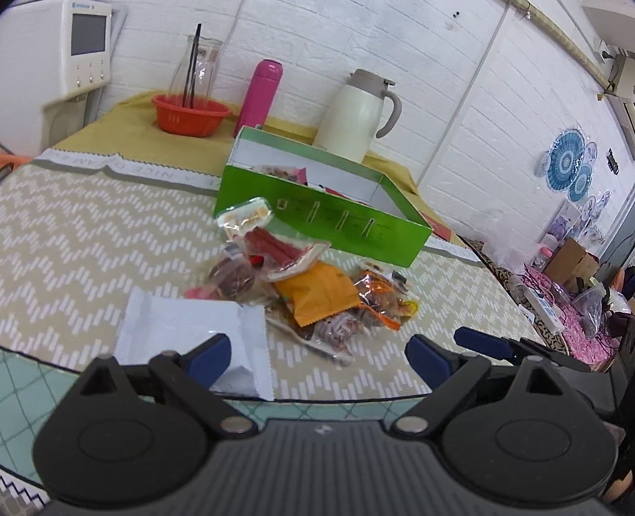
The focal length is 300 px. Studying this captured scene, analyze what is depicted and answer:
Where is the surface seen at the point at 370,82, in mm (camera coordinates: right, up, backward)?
(116, 397, -585)

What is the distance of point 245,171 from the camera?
0.980ft

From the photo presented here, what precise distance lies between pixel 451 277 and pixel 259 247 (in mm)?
336

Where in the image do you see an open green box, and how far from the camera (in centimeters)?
[324,222], 35.1 centimeters

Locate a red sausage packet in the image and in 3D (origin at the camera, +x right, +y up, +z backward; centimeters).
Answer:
[272,245], at (-4.1, 1.2, -27.1)

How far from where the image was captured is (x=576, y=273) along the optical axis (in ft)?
3.592

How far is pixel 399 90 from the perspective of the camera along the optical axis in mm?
699

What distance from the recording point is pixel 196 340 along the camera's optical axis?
6.57 inches

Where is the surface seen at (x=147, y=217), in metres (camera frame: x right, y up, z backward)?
(-0.183, 0.044, -0.282)

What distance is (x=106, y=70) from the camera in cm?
46.5

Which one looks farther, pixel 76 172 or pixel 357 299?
pixel 76 172

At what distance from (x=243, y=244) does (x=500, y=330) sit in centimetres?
38.4

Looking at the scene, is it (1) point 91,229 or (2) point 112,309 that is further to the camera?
(1) point 91,229

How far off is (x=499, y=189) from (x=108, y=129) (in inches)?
47.42

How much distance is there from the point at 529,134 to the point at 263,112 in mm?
931

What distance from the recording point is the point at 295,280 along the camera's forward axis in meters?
0.235

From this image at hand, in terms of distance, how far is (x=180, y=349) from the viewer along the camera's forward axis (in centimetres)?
15.9

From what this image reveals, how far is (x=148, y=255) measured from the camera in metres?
0.241

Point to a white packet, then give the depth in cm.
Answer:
(183, 326), 17.2 cm
